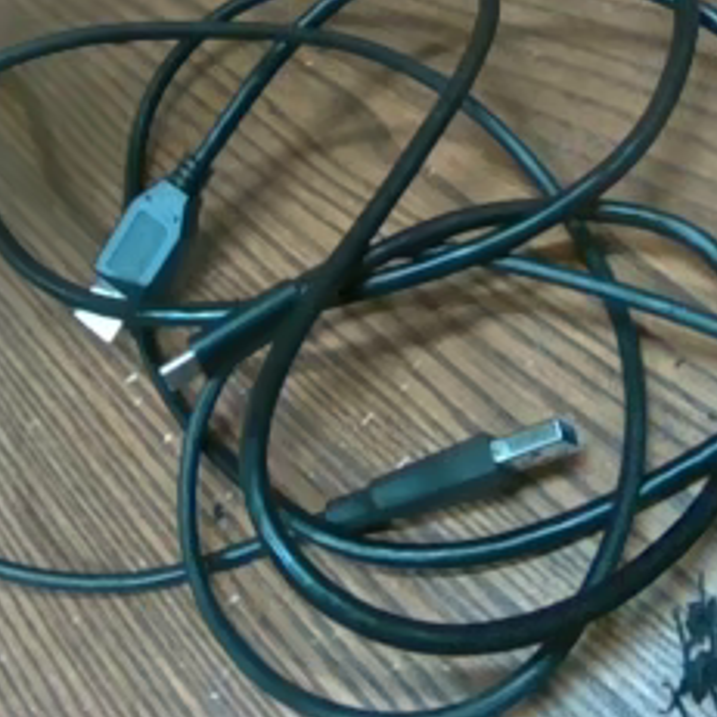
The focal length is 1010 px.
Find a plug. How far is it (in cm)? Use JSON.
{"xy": [479, 467], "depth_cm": 18.5}
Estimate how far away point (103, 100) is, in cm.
29.4
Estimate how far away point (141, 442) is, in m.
0.228
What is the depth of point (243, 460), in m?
0.188
